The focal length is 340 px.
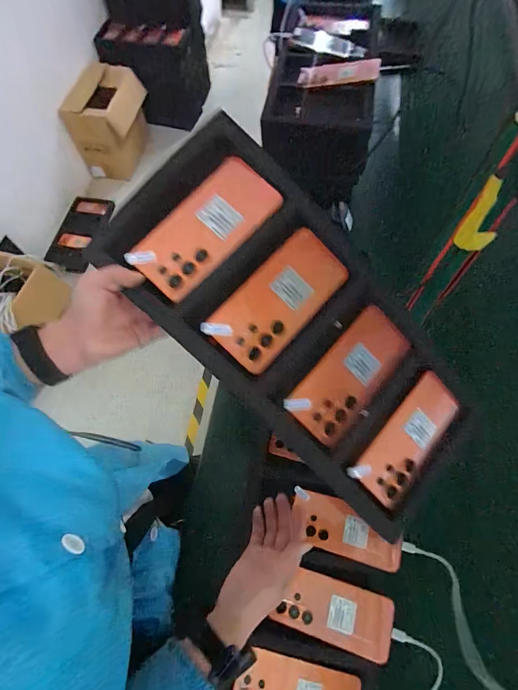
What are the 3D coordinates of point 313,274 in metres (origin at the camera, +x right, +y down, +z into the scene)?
(0.065, -0.079, 0.394)

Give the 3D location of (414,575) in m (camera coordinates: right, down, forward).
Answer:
(0.224, 0.330, 0.445)

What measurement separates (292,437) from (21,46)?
176.9cm

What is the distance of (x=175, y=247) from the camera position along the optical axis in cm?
38.2

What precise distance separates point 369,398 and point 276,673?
1.372 ft

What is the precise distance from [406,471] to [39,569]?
0.378 metres

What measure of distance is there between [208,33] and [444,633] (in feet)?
9.902

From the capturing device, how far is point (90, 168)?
1924mm

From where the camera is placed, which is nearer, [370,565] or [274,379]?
[274,379]

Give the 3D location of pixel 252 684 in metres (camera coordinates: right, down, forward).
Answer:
(-0.008, 0.475, 0.429)

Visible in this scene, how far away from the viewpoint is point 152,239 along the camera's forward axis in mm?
384

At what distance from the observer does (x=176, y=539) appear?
0.516 metres

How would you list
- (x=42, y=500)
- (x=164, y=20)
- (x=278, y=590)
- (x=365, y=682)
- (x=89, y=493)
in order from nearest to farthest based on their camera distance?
1. (x=42, y=500)
2. (x=89, y=493)
3. (x=278, y=590)
4. (x=365, y=682)
5. (x=164, y=20)

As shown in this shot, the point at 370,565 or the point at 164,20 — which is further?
the point at 164,20

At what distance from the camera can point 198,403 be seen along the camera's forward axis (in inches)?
53.63

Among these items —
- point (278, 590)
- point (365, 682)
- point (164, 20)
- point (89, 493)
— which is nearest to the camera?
point (89, 493)

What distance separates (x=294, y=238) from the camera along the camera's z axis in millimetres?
389

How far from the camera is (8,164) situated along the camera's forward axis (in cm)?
153.4

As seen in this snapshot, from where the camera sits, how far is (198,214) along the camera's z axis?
1.266 feet

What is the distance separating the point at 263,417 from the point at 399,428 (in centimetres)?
24.2

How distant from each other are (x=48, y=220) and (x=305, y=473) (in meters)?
1.817

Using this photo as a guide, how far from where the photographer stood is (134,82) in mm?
1881
